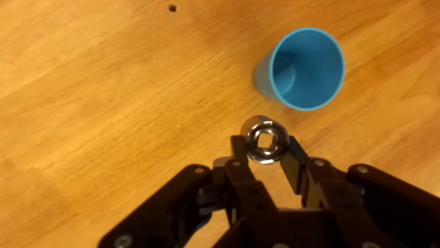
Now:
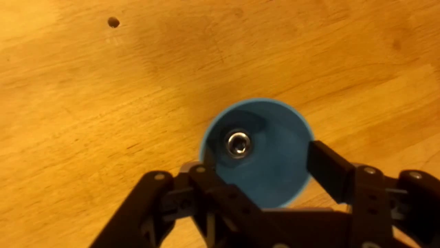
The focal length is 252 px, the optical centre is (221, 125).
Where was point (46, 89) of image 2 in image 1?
[133, 67]
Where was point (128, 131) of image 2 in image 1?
[196, 90]
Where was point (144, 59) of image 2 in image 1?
[199, 32]
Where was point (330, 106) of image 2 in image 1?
[342, 46]
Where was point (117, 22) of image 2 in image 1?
[175, 7]
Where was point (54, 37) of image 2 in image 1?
[132, 26]
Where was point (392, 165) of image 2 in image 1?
[392, 85]
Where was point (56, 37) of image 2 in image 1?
[133, 26]
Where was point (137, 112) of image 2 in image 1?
[201, 74]
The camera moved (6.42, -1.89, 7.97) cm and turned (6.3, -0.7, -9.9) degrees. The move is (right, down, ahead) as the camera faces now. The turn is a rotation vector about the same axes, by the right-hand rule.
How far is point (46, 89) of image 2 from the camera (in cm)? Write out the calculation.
Match in image 1: (133, 67)
Lens distortion: small
Corrected for the turn = (133, 67) rotated by (-6.3, 0.7, 9.9) degrees = (147, 82)
Disparity in x = 147 - 46 = 101 px
Pixels from centre = 147 - 221 = -74 px
Depth = (focal length × move right - pixels from centre × move ahead) / disparity = (252 × 6.42 - (-74) × 7.97) / 101 = (1617.84 - (-589.78)) / 101 = 2207.62 / 101 = 21.9 cm
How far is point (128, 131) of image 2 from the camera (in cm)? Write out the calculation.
Match in image 1: (196, 90)
Lens distortion: small
Corrected for the turn = (196, 90) rotated by (-6.3, 0.7, 9.9) degrees = (203, 114)
Disparity in x = 203 - 128 = 75 px
Pixels from centre = 203 - 221 = -18 px
Depth = (focal length × move right - pixels from centre × move ahead) / disparity = (252 × 6.42 - (-18) × 7.97) / 75 = (1617.84 - (-143.46)) / 75 = 1761.3 / 75 = 23.5 cm
